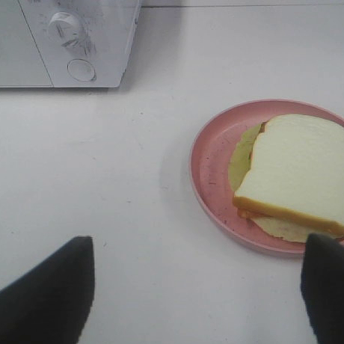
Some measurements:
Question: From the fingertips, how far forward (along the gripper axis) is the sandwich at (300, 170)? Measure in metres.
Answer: 0.248

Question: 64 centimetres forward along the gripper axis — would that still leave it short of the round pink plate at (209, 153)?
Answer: No

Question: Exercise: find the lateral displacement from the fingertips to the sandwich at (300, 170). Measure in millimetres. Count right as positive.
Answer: 108

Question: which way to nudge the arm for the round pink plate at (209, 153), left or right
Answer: right

